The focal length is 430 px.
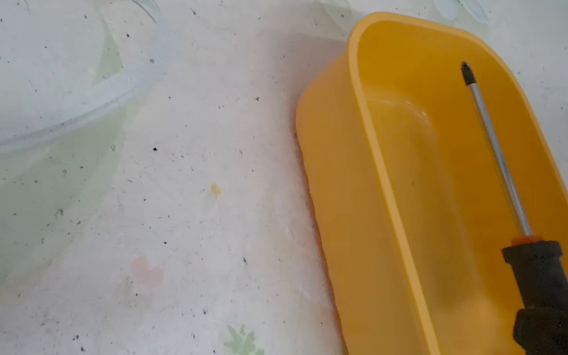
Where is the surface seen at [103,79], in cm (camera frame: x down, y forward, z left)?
(-5.0, 21.9, 9.9)

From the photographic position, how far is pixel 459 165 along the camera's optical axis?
0.37m

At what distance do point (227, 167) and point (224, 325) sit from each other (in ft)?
0.27

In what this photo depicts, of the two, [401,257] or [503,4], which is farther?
[503,4]

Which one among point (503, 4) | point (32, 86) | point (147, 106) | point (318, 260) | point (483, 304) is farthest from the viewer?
point (503, 4)

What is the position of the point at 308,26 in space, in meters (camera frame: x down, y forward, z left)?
(-0.109, 0.337, -0.016)

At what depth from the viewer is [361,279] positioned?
0.785 feet

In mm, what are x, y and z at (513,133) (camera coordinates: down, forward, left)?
(-30, 337, -152)

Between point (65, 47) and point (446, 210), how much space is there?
28.8 centimetres

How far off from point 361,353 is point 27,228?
0.583 ft

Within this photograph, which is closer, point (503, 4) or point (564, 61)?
point (503, 4)

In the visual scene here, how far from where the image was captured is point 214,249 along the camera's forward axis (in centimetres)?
22.9

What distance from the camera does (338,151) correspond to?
0.821ft

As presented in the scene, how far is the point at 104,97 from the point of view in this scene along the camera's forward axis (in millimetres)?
216

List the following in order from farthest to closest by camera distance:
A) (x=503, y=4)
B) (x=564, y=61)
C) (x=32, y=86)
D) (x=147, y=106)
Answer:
(x=564, y=61), (x=503, y=4), (x=147, y=106), (x=32, y=86)

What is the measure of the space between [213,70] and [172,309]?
138 millimetres

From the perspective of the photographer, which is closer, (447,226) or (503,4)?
(447,226)

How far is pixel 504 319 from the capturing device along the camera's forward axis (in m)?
0.34

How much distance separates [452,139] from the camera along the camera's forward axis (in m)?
0.37

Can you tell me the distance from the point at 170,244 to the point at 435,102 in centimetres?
24.1

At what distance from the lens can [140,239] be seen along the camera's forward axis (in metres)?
0.21

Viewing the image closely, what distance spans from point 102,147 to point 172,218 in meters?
0.05

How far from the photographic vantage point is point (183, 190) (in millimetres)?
229
